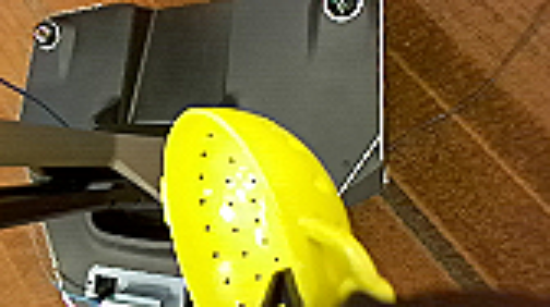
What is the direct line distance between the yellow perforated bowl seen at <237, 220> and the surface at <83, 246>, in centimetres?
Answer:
About 39.4 centimetres, straight-line.
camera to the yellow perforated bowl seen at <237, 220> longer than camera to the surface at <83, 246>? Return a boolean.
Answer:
False
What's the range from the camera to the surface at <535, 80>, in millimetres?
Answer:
About 613 millimetres from the camera.
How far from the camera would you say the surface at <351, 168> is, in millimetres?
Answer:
Close to 383 millimetres.
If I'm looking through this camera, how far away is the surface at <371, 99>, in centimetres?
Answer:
Maybe 39.2 centimetres.
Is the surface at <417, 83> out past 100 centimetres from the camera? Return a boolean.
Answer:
False
